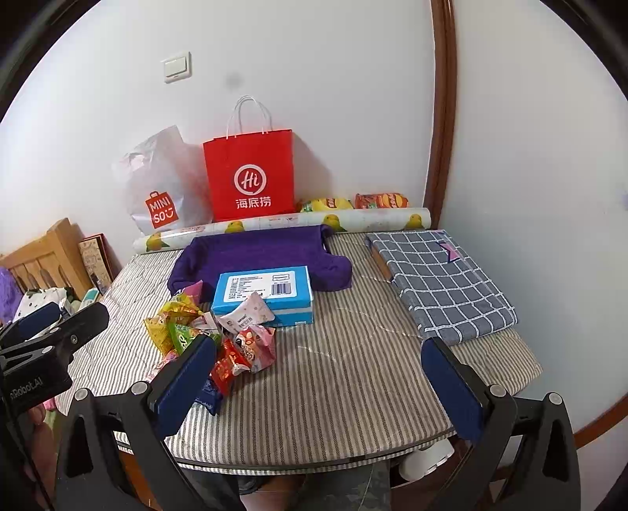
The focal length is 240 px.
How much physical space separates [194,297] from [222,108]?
1.706 ft

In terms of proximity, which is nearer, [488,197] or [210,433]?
[210,433]

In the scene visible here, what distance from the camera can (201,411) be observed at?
0.247 meters

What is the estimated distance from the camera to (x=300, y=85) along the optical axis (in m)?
0.522

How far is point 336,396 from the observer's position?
279 millimetres

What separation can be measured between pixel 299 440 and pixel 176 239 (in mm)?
559

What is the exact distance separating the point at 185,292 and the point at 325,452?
31.4cm

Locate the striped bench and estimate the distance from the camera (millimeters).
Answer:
[334, 374], 307 millimeters

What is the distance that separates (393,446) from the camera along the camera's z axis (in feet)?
0.712

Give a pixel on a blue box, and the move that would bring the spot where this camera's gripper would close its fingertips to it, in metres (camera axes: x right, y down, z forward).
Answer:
(262, 295), offset (-0.086, 0.005, 0.226)

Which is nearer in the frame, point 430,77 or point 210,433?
point 210,433

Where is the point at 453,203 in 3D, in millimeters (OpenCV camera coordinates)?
(433, -205, 675)

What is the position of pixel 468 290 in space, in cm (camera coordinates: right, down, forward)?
(29.5, 4.5, 41.1)

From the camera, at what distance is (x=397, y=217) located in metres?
0.629

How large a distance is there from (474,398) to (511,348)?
1.275 feet

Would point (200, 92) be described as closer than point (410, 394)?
No

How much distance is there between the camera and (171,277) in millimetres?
419

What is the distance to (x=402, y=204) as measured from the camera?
0.699 metres

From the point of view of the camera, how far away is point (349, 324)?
382mm
